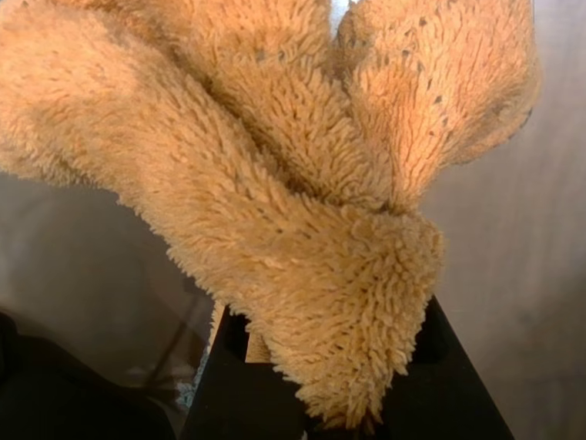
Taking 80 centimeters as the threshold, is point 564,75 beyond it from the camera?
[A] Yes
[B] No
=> B
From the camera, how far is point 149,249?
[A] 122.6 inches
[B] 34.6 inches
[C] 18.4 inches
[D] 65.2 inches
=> C
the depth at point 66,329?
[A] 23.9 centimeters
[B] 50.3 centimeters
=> B
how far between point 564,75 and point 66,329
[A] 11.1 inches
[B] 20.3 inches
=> B
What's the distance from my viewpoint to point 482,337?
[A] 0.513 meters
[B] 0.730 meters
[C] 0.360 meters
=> A
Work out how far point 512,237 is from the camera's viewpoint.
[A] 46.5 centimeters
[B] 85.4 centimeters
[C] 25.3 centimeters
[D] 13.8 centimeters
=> A
